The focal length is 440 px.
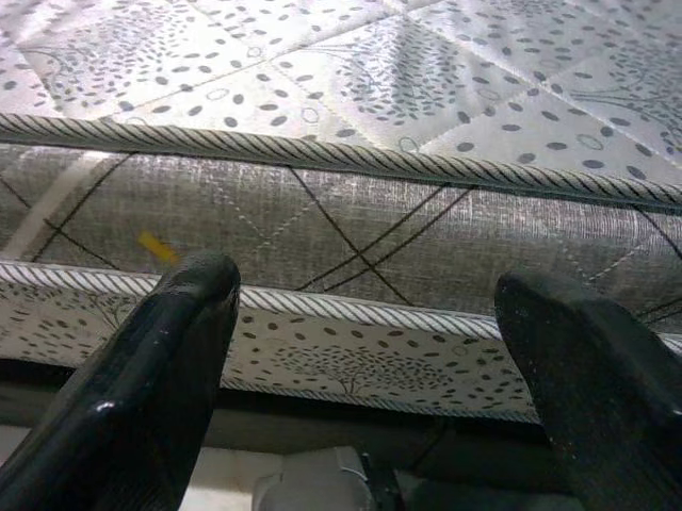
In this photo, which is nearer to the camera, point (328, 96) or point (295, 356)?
point (328, 96)

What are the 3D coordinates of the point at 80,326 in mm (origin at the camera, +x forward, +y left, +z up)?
(255, 155, -41)

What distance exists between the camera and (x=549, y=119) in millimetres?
206

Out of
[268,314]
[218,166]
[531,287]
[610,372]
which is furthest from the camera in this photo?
[268,314]

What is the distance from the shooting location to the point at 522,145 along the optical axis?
195 mm

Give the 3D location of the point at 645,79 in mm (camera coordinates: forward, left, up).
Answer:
(229, -160, 94)

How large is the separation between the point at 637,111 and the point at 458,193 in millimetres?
110

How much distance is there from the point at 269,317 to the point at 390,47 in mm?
165

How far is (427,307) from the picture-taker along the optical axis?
0.205m

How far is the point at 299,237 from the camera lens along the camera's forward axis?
0.628 feet

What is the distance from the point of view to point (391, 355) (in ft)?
0.823

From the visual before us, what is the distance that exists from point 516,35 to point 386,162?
0.141 metres

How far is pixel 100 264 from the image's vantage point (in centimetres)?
21.0

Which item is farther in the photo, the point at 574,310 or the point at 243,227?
the point at 243,227

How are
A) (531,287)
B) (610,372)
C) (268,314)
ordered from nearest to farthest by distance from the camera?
(610,372), (531,287), (268,314)

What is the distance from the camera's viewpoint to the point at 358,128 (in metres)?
0.199

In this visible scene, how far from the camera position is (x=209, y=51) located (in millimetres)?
237

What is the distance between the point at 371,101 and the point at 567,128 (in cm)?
9.3

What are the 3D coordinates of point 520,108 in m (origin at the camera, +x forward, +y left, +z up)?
(0.211, -0.087, 0.073)

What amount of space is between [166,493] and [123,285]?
16.7 cm

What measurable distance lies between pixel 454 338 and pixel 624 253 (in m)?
0.086

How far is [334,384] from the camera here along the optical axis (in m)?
0.305

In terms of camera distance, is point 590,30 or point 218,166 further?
point 590,30
